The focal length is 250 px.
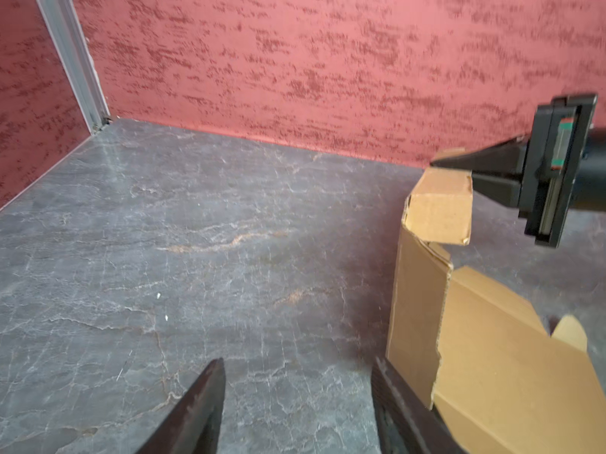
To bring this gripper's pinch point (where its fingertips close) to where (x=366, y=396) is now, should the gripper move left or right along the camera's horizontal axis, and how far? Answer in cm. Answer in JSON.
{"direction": "right", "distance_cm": 6.5}

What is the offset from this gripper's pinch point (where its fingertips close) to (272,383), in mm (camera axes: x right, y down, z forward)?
(-27, 91, 154)

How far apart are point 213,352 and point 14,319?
19.5cm

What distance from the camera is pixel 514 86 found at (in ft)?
1.644

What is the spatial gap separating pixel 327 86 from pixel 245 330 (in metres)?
0.446

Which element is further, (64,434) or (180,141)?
(180,141)

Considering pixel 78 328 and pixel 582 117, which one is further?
pixel 78 328

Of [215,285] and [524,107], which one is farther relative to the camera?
[524,107]

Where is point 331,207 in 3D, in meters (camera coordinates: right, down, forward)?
(0.049, -0.032, 0.445)

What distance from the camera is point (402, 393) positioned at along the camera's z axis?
0.074 metres

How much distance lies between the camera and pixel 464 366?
26.1cm

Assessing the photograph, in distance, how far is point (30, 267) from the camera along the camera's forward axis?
11.09 inches

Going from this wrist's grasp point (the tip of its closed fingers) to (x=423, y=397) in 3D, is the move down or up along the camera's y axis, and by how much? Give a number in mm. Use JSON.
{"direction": "down", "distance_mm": 42}

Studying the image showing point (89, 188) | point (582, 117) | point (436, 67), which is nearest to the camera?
point (582, 117)

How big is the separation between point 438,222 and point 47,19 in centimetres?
65.4

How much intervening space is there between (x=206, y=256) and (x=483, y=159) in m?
0.313

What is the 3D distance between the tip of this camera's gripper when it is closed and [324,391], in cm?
18.7

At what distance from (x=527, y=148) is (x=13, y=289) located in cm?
48.9

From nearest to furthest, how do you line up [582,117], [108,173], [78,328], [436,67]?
1. [582,117]
2. [78,328]
3. [108,173]
4. [436,67]

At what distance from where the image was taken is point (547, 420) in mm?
243

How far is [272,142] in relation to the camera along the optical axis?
0.590 meters

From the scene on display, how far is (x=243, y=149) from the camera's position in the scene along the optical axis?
1.706 feet

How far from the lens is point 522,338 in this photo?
1.028 ft

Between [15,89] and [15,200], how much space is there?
17.8 centimetres

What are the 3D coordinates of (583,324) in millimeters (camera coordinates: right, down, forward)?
(388, 126, 363)

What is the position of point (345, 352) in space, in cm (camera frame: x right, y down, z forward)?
(4.6, 12.8, 28.1)

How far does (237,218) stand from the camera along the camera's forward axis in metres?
0.389
